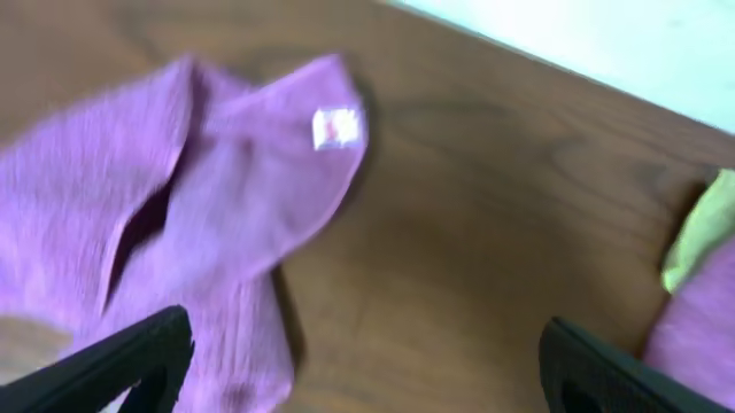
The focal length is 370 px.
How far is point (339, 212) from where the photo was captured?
0.830 feet

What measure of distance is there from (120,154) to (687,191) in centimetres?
44.2

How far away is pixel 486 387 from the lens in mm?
238

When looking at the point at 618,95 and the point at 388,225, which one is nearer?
the point at 388,225

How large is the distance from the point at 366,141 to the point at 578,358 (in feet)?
0.705

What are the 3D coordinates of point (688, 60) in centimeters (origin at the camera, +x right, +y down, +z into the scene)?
(26.7, -11.9, 30.4)

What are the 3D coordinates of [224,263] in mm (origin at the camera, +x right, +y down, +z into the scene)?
(-86, 36, 230)

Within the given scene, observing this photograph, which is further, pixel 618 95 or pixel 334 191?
pixel 618 95

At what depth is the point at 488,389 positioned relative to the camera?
23.8 cm

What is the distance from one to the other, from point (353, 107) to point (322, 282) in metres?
0.127

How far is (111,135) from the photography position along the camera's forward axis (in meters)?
0.238

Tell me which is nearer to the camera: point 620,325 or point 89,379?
point 89,379

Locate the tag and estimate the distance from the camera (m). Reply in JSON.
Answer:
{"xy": [337, 126], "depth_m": 0.268}

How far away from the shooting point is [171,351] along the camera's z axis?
0.085 metres

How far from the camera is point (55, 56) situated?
24.6 cm

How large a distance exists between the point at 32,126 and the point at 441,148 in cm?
27.1

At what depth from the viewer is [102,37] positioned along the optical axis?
0.256 m

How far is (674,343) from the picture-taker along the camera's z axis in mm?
253
